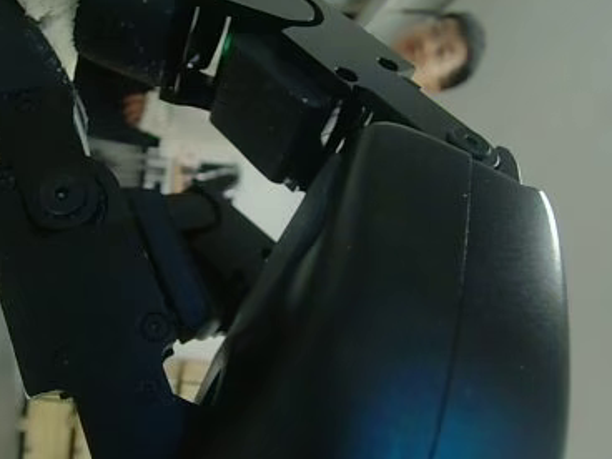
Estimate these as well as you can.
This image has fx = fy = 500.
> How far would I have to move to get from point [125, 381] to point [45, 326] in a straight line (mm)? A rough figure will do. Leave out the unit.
14
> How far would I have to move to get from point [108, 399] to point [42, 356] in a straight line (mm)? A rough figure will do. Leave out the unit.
11
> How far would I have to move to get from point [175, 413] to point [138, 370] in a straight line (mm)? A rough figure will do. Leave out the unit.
8
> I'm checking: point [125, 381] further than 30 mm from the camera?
yes
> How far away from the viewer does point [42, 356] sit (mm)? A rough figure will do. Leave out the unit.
64
